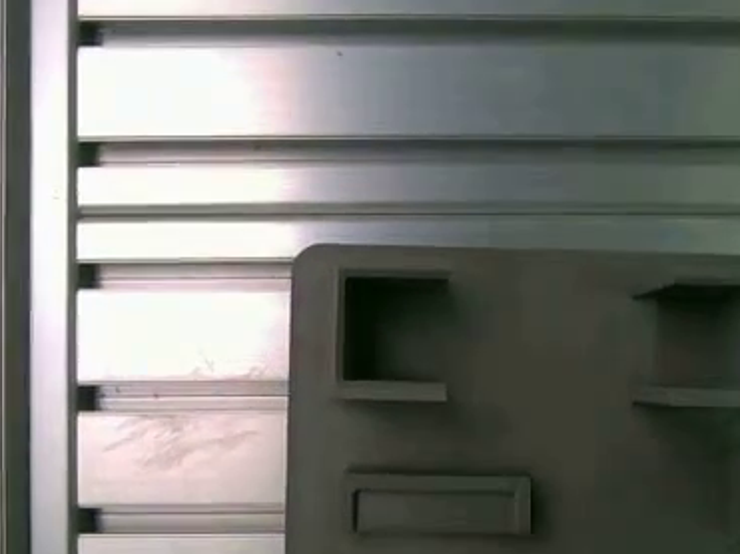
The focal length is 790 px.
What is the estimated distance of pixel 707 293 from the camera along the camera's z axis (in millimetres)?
229

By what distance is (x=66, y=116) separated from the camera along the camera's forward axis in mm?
269

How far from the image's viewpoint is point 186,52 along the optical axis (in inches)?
10.60

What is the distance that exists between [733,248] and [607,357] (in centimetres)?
5.7

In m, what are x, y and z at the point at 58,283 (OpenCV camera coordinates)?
(-0.102, 0.003, 0.263)

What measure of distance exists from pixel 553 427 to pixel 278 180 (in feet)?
0.39

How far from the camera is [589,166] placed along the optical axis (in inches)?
10.31

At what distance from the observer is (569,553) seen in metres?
0.24

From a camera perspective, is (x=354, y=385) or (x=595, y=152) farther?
(x=595, y=152)

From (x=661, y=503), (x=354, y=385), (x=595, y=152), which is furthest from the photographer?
(x=595, y=152)

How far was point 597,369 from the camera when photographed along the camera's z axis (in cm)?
24.7

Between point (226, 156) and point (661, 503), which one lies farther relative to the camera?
point (226, 156)

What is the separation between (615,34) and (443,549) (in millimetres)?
175

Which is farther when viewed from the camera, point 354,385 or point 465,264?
point 465,264

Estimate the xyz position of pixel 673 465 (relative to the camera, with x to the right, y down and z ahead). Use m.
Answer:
(0.097, 0.060, 0.243)

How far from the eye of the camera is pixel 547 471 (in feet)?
0.80

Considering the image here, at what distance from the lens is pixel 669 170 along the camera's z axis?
0.26 metres

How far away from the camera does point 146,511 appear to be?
0.26m

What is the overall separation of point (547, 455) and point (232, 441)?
0.333 ft

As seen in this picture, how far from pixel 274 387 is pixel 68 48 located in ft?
0.43

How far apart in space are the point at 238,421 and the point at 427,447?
6.2cm

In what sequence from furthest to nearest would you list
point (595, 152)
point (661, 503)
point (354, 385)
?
1. point (595, 152)
2. point (661, 503)
3. point (354, 385)

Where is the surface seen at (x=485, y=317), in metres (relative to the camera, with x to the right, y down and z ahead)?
(0.037, 0.013, 0.251)
